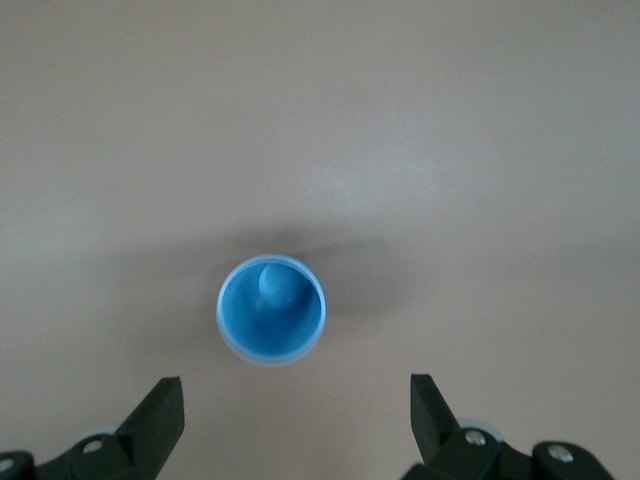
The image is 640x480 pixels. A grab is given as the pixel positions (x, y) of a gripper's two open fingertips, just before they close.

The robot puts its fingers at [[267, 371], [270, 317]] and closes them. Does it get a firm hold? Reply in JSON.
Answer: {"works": true}

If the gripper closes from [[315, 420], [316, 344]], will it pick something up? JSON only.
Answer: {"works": false, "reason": "finger_hits_object"}

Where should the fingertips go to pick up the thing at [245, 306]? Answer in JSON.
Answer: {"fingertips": [[198, 298], [263, 287]]}

